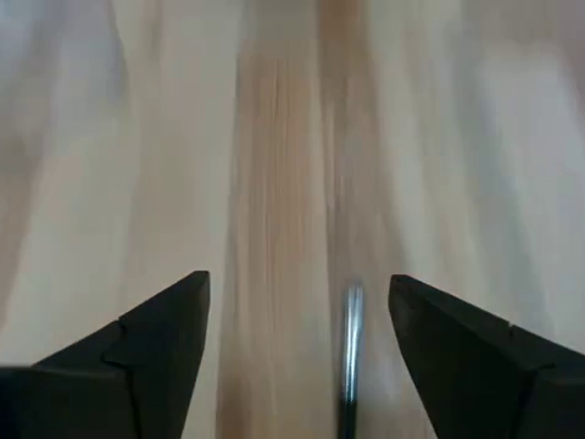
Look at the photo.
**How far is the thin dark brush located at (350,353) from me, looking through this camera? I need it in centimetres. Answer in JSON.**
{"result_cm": 15.8}

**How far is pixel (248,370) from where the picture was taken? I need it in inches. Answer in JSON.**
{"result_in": 6.0}

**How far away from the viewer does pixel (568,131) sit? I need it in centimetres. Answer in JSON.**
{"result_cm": 21.0}

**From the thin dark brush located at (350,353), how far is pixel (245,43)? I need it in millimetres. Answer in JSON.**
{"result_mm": 172}

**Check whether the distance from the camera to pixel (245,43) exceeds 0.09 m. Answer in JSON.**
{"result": true}

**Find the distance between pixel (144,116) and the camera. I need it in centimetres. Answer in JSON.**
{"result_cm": 19.8}

